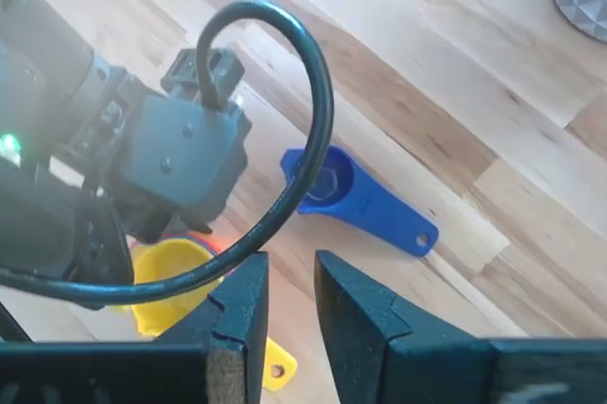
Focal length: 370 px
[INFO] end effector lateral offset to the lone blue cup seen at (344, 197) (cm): right: 5.4
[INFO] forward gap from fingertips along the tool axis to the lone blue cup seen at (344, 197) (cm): 16.9
